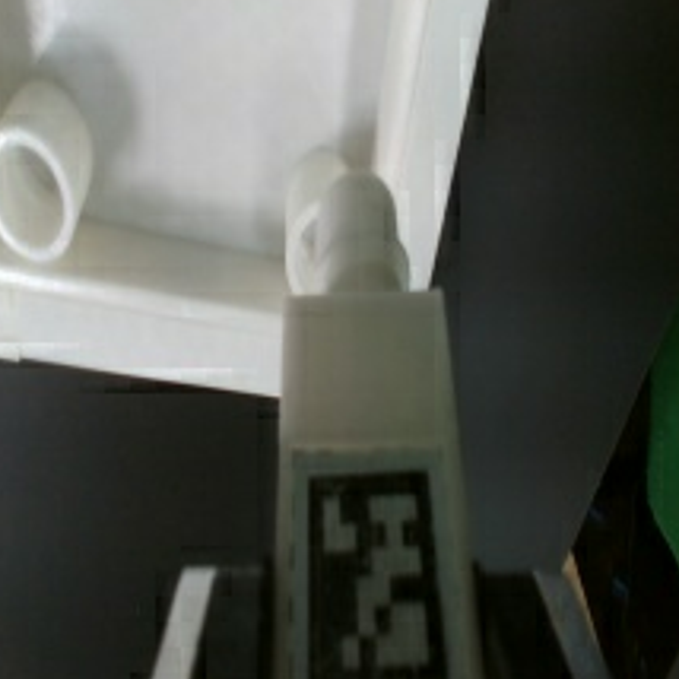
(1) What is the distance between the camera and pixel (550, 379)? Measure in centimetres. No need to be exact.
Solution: About 28 centimetres from the camera.
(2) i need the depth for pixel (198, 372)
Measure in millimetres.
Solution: 223 millimetres from the camera.
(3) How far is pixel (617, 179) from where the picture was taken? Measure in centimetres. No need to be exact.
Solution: Depth: 24 centimetres.
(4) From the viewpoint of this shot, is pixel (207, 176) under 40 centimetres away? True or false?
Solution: true
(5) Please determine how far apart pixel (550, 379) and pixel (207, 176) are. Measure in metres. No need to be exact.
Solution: Roughly 0.19 metres in a straight line.
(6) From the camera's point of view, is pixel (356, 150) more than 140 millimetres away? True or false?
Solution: true
